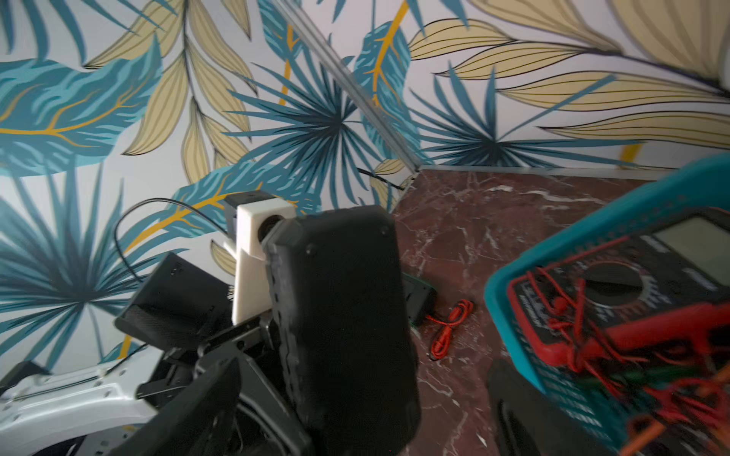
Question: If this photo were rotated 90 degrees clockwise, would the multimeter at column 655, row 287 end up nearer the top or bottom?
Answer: Bottom.

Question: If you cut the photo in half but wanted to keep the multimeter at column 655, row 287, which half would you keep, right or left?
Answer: Right.

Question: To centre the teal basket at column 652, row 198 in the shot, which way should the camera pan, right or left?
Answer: Right.

